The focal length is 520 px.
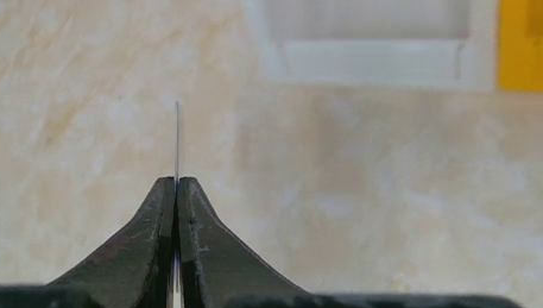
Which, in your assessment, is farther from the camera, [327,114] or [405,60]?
[327,114]

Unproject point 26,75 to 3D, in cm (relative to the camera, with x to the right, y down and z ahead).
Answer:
(-22.8, -7.2, 44.7)

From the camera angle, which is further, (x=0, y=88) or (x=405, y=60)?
(x=0, y=88)

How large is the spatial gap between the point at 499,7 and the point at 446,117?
0.078m

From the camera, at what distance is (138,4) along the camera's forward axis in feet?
1.307

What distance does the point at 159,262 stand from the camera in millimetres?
87

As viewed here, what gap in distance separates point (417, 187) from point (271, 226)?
91mm

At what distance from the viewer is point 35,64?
1.459 ft

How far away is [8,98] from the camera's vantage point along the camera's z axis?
1.492 ft

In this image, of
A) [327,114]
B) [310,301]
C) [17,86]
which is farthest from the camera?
[17,86]

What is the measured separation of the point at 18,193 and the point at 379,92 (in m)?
0.322

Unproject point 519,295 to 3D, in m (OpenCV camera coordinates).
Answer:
(0.119, 0.068, 0.275)

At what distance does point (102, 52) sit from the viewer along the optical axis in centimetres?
40.9

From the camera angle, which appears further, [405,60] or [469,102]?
[469,102]

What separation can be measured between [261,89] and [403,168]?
4.04 inches

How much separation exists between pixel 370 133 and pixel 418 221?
0.181 ft

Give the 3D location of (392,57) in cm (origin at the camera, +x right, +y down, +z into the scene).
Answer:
(6.0, -4.9, 27.0)

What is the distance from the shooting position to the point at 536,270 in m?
0.273

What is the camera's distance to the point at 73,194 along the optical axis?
407 millimetres

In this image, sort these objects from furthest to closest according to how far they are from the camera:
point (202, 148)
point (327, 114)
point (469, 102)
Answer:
point (202, 148)
point (327, 114)
point (469, 102)

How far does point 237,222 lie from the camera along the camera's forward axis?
0.342 meters

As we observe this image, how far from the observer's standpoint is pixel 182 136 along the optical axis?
14.47 inches

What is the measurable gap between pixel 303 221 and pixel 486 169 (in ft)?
0.342
